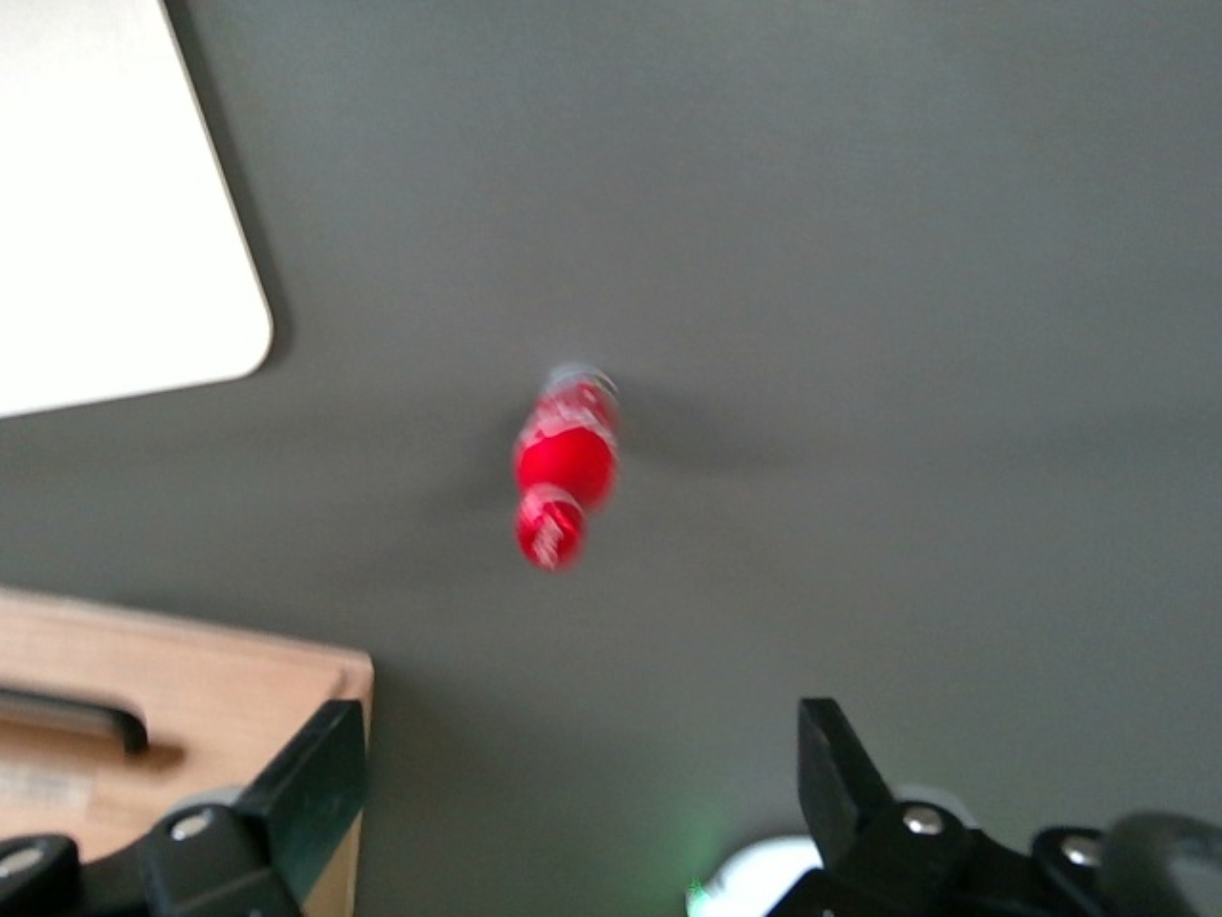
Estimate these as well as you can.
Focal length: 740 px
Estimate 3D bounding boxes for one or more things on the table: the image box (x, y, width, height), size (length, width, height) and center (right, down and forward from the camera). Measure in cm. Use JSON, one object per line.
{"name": "red bottle", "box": [514, 367, 105, 204], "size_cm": [5.0, 4.5, 16.1], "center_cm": [-2.2, -0.7, 39.4]}

